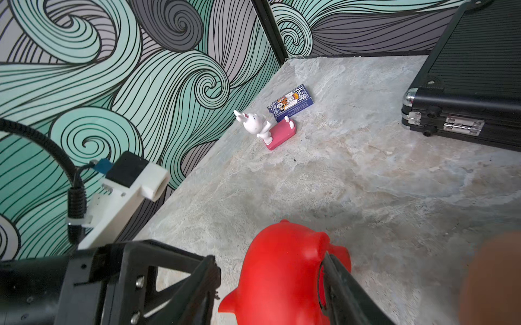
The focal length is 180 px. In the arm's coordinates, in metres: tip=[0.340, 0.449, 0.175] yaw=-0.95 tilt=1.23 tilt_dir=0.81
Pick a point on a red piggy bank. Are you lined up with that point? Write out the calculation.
Red piggy bank: at (282, 276)
Where the gripper would land if lowered vertically: (306, 287)
Error right in the picture: about -0.018 m
Error up in the picture: about 0.008 m
Picture right, in the arm's axes = (cos(yaw), sin(yaw)) = (cos(-0.95), sin(-0.95)) = (0.582, -0.813)
Picture up, in the arm's axes = (-sin(yaw), cos(yaw)) = (0.813, 0.582)
Move = error right * picture right + error up * picture up = -0.018 * (0.582, -0.813) + 0.008 * (0.813, 0.582) = (-0.004, 0.019) m
Target = tip + move = (0.340, 0.449) + (-0.004, 0.019) = (0.336, 0.468) m
Length of the move = sqrt((-0.004)^2 + 0.019^2) = 0.019 m
Lined up (within 0.02 m)? 0.019 < 0.02, so yes
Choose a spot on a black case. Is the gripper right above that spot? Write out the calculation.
Black case: at (465, 84)
Where the gripper would land if lowered vertically: (306, 287)
Error right in the picture: about 0.205 m
Error up in the picture: about 0.178 m
Picture right, in the arm's axes = (cos(yaw), sin(yaw)) = (cos(-0.95), sin(-0.95)) = (0.582, -0.813)
Picture up, in the arm's axes = (-sin(yaw), cos(yaw)) = (0.813, 0.582)
Move = error right * picture right + error up * picture up = 0.205 * (0.582, -0.813) + 0.178 * (0.813, 0.582) = (0.264, -0.063) m
Target = tip + move = (0.340, 0.449) + (0.264, -0.063) = (0.604, 0.386) m
Length of the move = sqrt(0.264^2 + (-0.063)^2) = 0.271 m
Lined up (within 0.02 m)? 0.271 >= 0.02, so no
